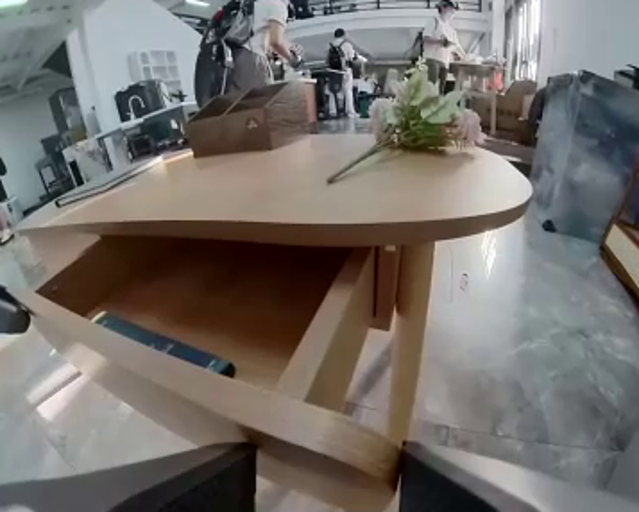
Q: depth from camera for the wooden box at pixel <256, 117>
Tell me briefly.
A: I'd estimate 43.8 cm.
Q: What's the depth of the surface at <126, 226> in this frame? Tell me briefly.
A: That's 22.8 cm.
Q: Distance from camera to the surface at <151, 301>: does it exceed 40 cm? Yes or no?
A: no
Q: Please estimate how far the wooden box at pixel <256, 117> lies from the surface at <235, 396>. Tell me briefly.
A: I get 46.1 cm.
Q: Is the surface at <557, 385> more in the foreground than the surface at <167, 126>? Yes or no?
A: yes
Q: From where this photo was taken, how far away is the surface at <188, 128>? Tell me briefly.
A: I'd estimate 49.7 cm.
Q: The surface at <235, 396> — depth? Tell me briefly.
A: Approximately 8.0 cm.
